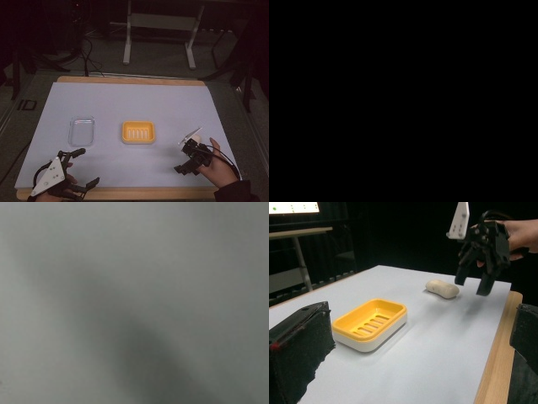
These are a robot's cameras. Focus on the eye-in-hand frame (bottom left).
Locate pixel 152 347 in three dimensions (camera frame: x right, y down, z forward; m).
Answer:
(0.007, 0.017, 0.158)

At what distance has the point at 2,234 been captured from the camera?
159mm

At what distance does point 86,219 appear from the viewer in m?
0.158

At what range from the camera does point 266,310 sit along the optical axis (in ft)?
0.516

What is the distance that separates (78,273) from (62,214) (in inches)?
0.96

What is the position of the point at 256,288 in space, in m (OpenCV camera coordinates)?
(0.046, -0.006, 0.157)

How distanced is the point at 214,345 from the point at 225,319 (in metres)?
0.011

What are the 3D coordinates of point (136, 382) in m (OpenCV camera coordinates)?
(0.000, 0.031, 0.159)

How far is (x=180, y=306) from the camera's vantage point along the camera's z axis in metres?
0.158

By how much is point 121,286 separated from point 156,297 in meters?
0.014

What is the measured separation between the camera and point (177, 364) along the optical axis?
6.23 inches

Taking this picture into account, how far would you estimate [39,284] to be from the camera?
15.9cm

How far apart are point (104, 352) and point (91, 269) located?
0.033 metres

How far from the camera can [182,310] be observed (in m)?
0.158

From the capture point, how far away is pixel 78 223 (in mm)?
158

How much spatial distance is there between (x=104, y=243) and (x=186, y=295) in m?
0.038

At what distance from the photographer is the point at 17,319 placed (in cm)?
15.9
